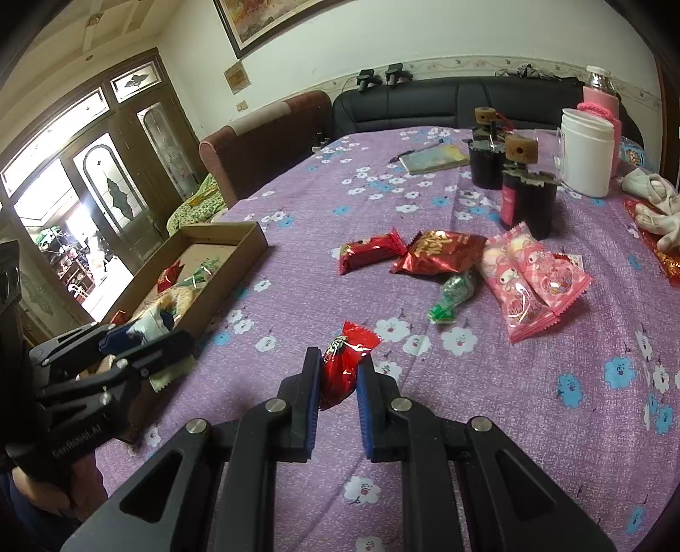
In this picture, how far from the camera is pixel (x=376, y=480)?
[A] 116 mm
[B] 252 mm
[A] 116 mm
Taking depth into account, what's the distance between pixel (x=450, y=163) and pixel (x=531, y=287)?
[A] 468 mm
[B] 273 mm
[B] 273 mm
From the camera's point of view, which is nearer: pixel (x=450, y=163) or pixel (x=347, y=410)?
[A] pixel (x=347, y=410)
[B] pixel (x=450, y=163)
[A] pixel (x=347, y=410)
Identify the one closer to the camera: pixel (x=528, y=108) or pixel (x=531, y=287).
[A] pixel (x=528, y=108)
[B] pixel (x=531, y=287)
[B] pixel (x=531, y=287)
Let me check the distance from pixel (x=528, y=108) to pixel (x=146, y=312).
[A] 912 mm
[B] 1475 mm
[B] 1475 mm
Distance of pixel (x=347, y=410) relative to pixel (x=482, y=322)?
[A] 112 mm
[B] 217 mm
[A] 112 mm
is pixel (x=146, y=312) closer than 70 mm to the camera
[A] No
[B] Yes
[A] No
